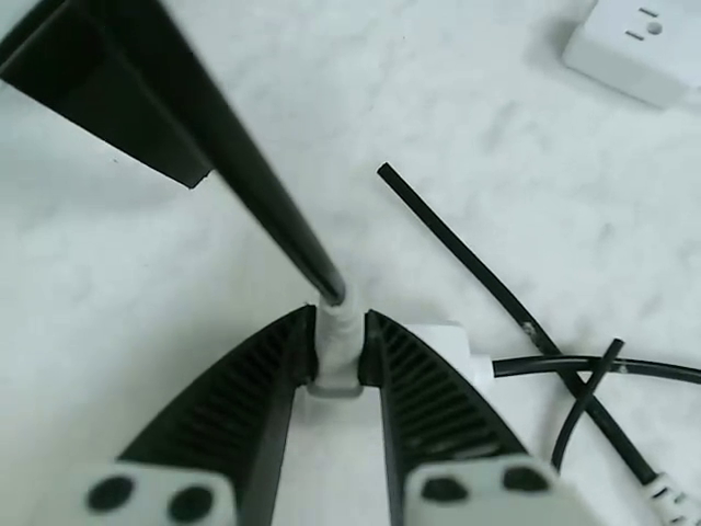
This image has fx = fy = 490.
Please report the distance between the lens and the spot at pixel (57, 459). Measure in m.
0.153
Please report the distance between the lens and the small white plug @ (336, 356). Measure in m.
0.126
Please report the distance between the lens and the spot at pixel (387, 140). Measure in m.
0.193
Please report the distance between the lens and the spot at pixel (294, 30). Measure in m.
0.211
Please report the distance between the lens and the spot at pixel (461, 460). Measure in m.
0.081
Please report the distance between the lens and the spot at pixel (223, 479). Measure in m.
0.075
